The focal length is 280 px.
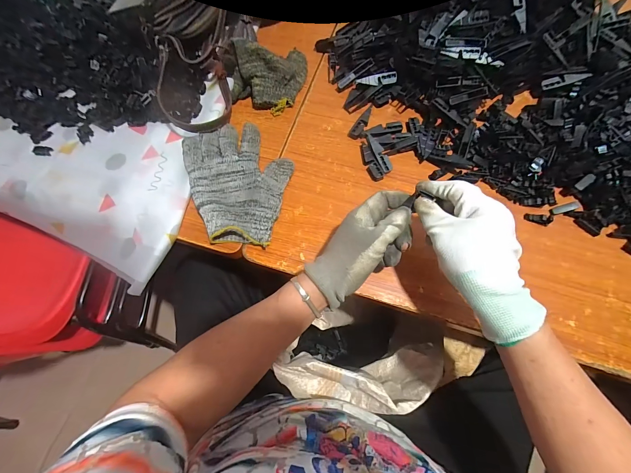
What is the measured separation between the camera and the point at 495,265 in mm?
245

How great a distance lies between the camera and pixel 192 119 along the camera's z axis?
450 millimetres

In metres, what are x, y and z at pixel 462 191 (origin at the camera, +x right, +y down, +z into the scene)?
(0.143, -0.044, 0.272)

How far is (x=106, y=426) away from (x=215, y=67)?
1.556 ft

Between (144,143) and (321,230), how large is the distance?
0.31 meters

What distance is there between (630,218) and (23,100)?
932 millimetres

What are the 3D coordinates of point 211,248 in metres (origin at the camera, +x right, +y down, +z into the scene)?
(-0.143, 0.016, 0.381)

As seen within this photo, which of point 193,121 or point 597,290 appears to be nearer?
point 597,290

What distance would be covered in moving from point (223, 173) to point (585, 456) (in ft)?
1.52

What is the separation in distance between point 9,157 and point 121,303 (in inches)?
13.53

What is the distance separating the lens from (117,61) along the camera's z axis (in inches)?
18.67

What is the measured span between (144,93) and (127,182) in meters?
0.15

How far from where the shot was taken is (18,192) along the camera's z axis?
1.345 ft

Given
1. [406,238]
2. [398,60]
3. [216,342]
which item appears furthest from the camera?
[398,60]

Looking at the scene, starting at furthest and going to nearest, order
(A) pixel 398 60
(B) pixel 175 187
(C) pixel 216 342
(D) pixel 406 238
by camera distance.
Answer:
(A) pixel 398 60 → (B) pixel 175 187 → (D) pixel 406 238 → (C) pixel 216 342

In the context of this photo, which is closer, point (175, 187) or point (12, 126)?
point (175, 187)

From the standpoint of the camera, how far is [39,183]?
41.4cm

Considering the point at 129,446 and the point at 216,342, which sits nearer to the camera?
the point at 129,446

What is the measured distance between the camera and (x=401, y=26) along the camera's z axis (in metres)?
0.44

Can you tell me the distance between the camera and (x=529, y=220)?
1.257 feet

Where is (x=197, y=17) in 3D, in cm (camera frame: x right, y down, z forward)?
(-19.3, -35.8, 45.6)

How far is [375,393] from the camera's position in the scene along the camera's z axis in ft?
1.25

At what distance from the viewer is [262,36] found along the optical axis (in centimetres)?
53.2
